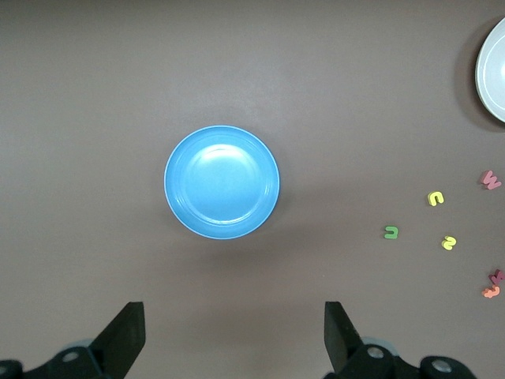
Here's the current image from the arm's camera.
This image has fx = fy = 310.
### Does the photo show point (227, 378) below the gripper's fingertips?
yes

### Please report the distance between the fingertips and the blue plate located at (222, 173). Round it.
16 in

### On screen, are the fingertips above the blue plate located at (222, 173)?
no

